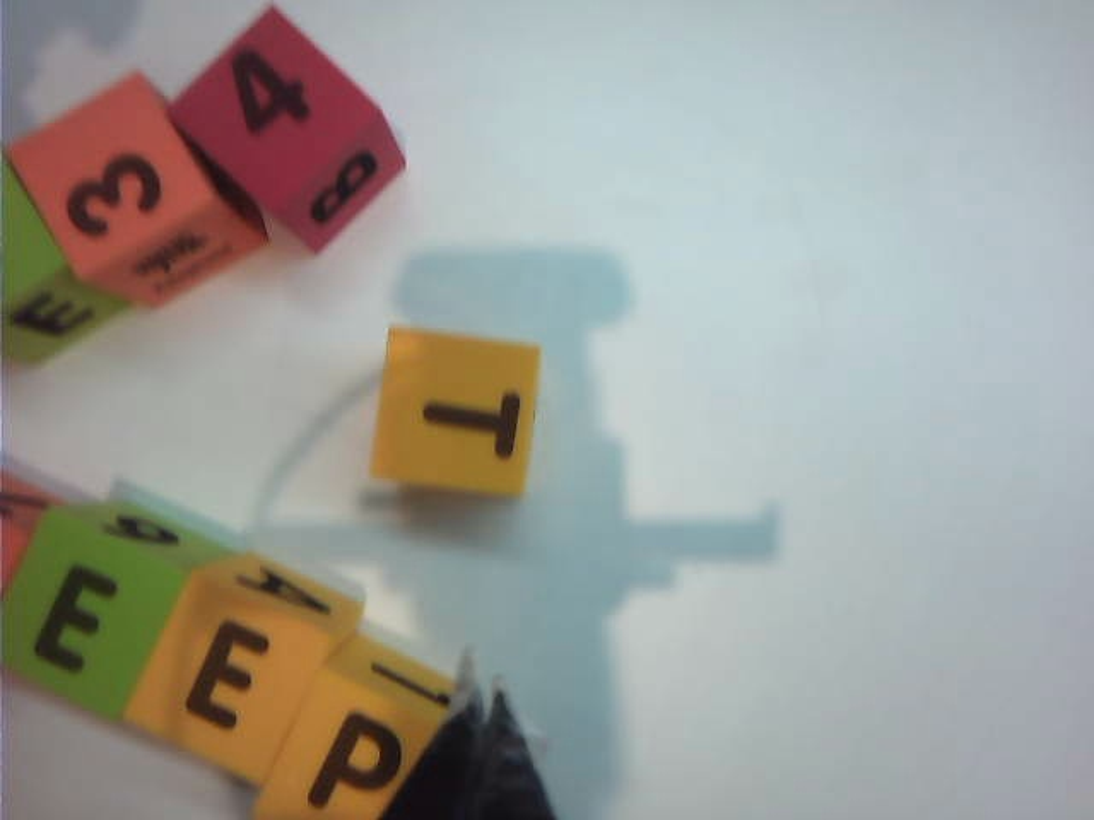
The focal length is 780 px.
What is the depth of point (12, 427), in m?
0.298
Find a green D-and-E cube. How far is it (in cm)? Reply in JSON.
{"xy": [105, 571], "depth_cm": 24.7}
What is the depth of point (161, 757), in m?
0.292
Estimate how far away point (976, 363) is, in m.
0.309
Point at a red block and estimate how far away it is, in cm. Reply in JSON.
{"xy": [276, 111], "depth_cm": 25.5}
